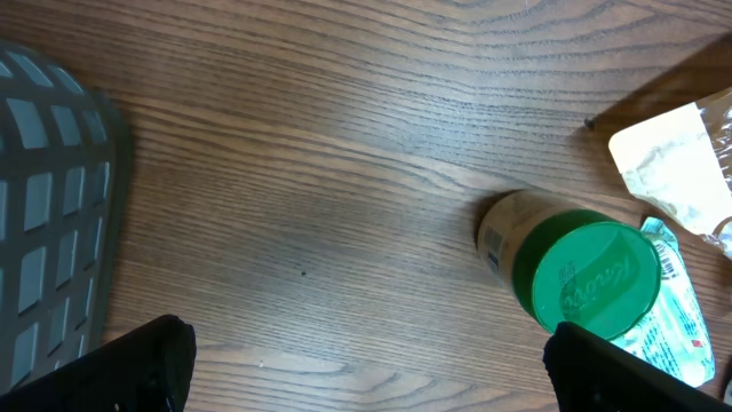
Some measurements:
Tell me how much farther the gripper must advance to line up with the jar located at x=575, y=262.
~7.8 centimeters.
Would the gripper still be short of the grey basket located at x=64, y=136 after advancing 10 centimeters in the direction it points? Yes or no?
No.
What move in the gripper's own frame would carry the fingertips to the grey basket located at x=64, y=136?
Left by 12.9 centimeters; up by 3.0 centimeters; forward by 8.4 centimeters.
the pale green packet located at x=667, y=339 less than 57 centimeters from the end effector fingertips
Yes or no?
Yes.
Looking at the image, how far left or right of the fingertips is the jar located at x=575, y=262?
Right by 10.2 centimeters.
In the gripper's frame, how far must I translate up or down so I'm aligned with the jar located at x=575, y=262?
Down by 3.1 centimeters.
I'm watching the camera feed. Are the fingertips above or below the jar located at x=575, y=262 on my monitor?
Below.
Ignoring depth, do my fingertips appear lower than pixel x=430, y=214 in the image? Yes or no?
Yes.
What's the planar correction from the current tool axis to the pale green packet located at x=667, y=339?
Right by 20.5 centimeters; down by 11.9 centimeters.
